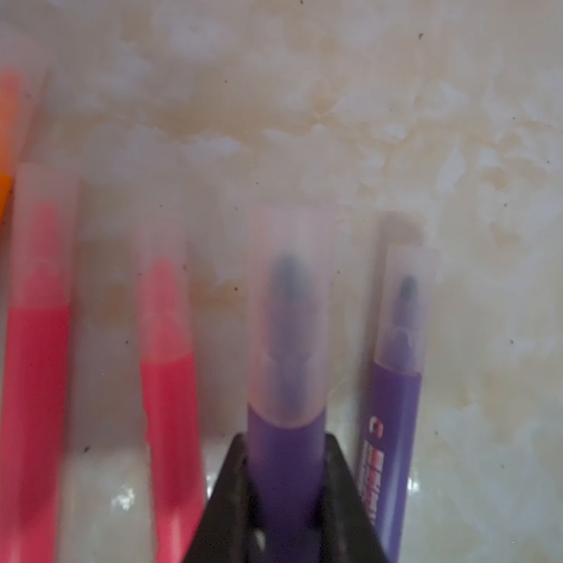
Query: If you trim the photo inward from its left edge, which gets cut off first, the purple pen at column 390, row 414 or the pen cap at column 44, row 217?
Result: The pen cap
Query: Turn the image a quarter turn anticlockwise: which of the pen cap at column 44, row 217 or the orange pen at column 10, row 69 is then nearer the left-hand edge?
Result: The orange pen
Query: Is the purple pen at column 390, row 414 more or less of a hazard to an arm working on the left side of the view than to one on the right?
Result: Less
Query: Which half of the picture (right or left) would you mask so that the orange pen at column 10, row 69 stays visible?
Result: Right
